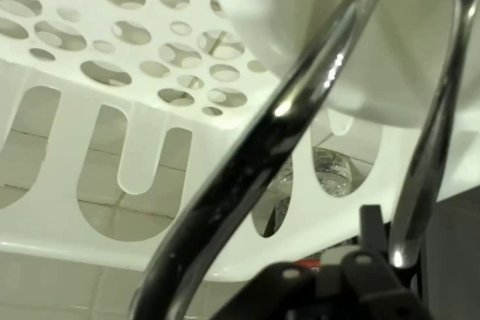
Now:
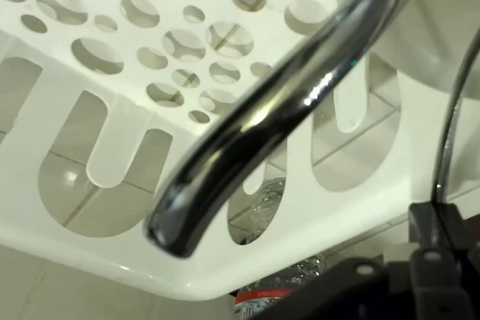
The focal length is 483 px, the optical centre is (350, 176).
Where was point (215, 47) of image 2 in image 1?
[210, 50]
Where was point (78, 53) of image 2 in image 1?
[88, 72]
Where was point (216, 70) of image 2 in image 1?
[216, 68]
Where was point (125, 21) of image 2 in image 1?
[120, 42]
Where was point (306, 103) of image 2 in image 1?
moved
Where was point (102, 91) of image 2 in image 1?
[119, 102]
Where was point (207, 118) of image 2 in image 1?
[220, 111]
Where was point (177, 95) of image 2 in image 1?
[186, 93]
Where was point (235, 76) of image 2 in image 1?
[235, 73]
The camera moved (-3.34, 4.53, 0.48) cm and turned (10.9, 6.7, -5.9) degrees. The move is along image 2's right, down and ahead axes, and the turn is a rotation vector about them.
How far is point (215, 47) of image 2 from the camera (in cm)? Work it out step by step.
Match in image 1: (210, 50)
Lens distortion: small
Corrected for the turn = (210, 50) rotated by (-10.9, -6.7, 5.9) degrees = (162, 125)
Disparity in y = 125 - 47 = 78 px
Pixels from centre = 125 - 176 = -51 px
Depth = (focal length * move down - pixels from centre * move ahead) / disparity = (483 * 4.53 - (-51) * 0.48) / 78 = (2187.99 - (-24.48)) / 78 = 2212.47 / 78 = 28.4 cm
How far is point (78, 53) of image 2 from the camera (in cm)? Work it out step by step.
Match in image 1: (88, 72)
Lens distortion: small
Corrected for the turn = (88, 72) rotated by (-10.9, -6.7, 5.9) degrees = (27, 131)
Disparity in y = 131 - 53 = 78 px
Pixels from centre = 131 - 176 = -45 px
Depth = (focal length * move down - pixels from centre * move ahead) / disparity = (483 * 4.53 - (-45) * 0.48) / 78 = (2187.99 - (-21.6)) / 78 = 2209.59 / 78 = 28.3 cm
